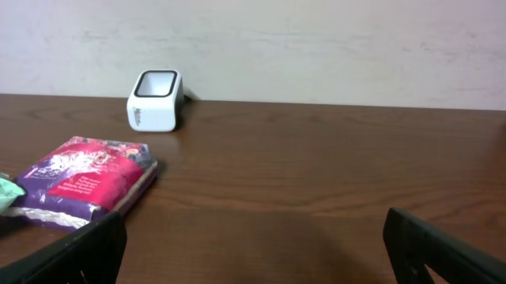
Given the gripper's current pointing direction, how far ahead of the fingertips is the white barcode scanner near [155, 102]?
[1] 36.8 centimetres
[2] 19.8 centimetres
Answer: [1]
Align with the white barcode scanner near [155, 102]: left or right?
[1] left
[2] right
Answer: [1]
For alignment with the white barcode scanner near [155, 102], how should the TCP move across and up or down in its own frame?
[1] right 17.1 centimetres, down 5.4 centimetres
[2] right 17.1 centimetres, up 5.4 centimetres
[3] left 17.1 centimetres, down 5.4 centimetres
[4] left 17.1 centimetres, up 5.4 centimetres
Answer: [3]
